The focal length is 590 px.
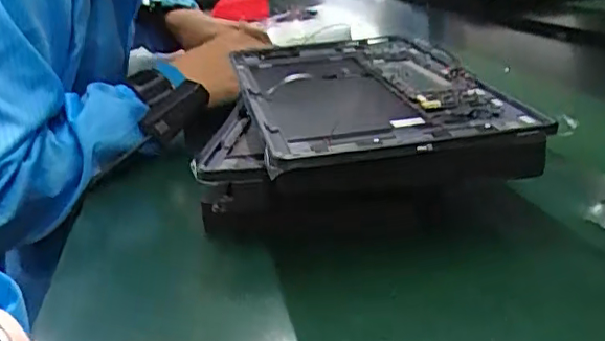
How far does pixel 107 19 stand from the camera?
58.4 centimetres

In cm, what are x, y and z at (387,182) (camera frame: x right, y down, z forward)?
(4.8, 0.7, 33.6)

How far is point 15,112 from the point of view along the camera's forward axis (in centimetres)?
49.7

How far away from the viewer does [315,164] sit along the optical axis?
0.318 metres

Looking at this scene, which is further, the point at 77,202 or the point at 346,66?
the point at 77,202

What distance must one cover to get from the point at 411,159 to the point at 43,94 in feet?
1.142

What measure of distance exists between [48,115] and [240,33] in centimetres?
28.5

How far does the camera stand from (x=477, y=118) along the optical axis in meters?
0.359

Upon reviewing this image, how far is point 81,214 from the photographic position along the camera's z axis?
1.754ft

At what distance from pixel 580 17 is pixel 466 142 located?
1.158m

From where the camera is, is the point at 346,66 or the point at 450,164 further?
the point at 346,66

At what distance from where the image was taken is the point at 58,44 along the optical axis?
0.538m

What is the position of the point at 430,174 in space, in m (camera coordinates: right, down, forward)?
(0.072, 0.002, 0.333)

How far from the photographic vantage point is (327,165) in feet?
1.043

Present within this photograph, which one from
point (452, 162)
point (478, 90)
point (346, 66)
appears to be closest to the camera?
point (452, 162)

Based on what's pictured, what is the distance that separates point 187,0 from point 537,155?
0.701m

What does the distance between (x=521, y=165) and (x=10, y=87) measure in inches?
16.03

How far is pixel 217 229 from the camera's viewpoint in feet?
1.383

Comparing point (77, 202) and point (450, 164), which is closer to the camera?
point (450, 164)

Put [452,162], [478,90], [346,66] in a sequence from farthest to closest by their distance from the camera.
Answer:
[346,66] > [478,90] > [452,162]

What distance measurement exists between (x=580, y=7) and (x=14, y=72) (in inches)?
46.88

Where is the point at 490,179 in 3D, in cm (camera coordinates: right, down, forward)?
(11.0, 0.5, 34.8)

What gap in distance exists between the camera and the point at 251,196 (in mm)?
376
